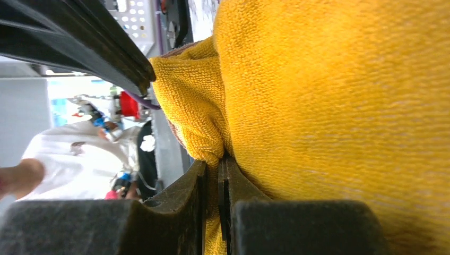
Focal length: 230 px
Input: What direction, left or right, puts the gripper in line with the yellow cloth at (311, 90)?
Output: right
